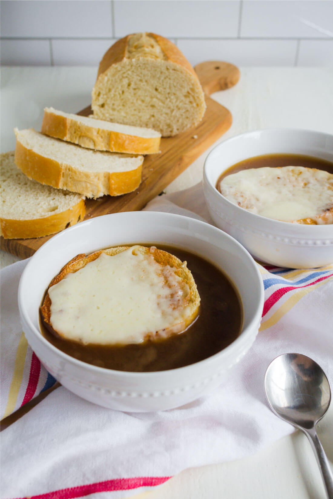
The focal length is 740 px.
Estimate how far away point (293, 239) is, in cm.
55.3
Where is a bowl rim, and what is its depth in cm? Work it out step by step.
Location: (139, 374)
Opposite edges: (19, 302), (263, 300)
Size in the image = sqrt((263 - 19)^2 + (302 - 300)^2) = 244 px
Real size ≈ 14.5 cm
Distance from the camera = focal length * real size / size in the image = 740 * 14.5 / 244 = 44.0 cm
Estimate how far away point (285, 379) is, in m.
0.489
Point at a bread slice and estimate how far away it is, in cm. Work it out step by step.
Location: (120, 302)
Opposite edges: (40, 309), (196, 287)
Size in the image = sqrt((196 - 40)^2 + (309 - 287)^2) = 158 px
Real size ≈ 10.2 cm
Distance from the camera = focal length * real size / size in the image = 740 * 10.2 / 158 = 47.8 cm
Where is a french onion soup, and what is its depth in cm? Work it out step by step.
Location: (140, 309)
Opposite edges: (40, 309), (241, 309)
Size in the image = 241 - 40 = 201 px
Real size ≈ 13.0 cm
Distance from the camera = focal length * real size / size in the image = 740 * 13.0 / 201 = 47.9 cm
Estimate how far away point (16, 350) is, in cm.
50.8
